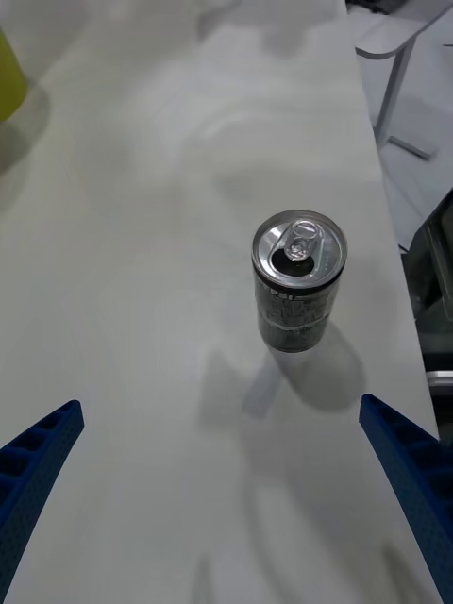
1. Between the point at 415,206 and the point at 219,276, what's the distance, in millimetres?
1186 mm.
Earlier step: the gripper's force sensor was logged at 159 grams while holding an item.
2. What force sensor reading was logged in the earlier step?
The logged reading was 159 grams.
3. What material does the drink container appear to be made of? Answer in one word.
Metal
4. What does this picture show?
An opened dark drink can stands on a white tabletop between two blue gripper fingers, with a yellow object partly visible at the left edge.
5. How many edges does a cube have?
Twelve edges
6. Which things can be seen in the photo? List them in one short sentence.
There is a can, a white table, two blue gripper fingers, part of a yellow object, and some dark and gray items off to the right.
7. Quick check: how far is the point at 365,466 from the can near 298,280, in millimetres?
139 mm.
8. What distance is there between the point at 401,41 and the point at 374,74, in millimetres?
978 mm.
